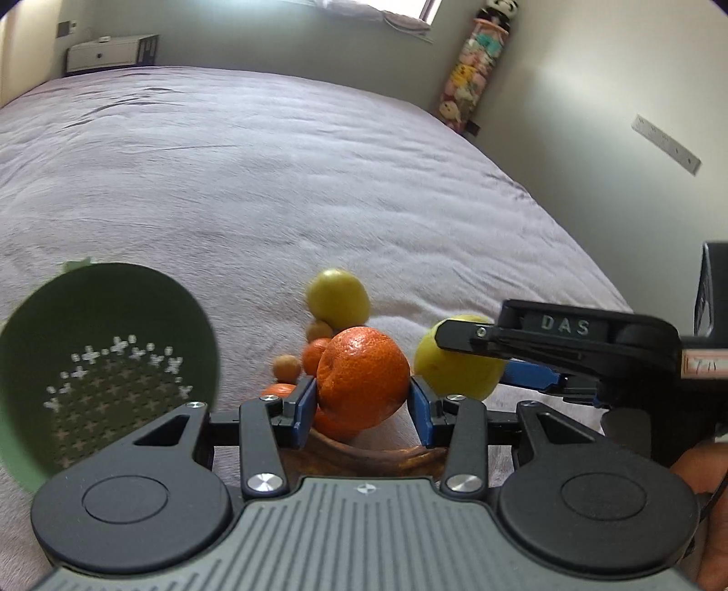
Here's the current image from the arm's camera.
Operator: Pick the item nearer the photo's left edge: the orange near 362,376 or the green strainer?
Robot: The green strainer.
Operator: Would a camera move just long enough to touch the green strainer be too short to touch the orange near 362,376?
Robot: No.
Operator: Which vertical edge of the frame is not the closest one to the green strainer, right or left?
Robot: Right.
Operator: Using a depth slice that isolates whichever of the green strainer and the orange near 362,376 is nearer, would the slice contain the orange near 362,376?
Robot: Yes.
